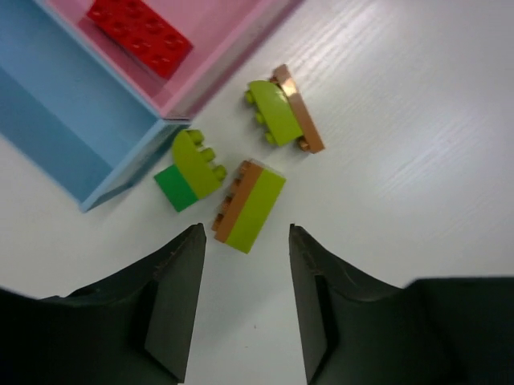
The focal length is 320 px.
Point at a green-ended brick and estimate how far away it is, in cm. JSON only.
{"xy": [189, 172], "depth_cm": 22.3}
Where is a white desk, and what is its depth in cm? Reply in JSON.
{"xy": [401, 160], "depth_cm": 25.2}
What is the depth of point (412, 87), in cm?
24.0
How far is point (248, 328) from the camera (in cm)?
28.2
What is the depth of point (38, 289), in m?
0.274
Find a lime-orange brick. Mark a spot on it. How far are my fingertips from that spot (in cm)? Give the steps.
Where the fingertips would meet: at (245, 232), depth: about 14.9 cm
Lime-orange brick: at (255, 207), depth: about 22.8 cm
Ahead = object depth - fingertip depth = 22.8 - 14.9 = 7.9 cm
Right of the fingertips: about 0.4 cm
Down from the fingertips: about -0.8 cm
Total distance = sqrt(ahead^2 + right^2 + down^2) = sqrt(7.9^2 + 0.4^2 + (-0.8)^2) = 8.0 cm
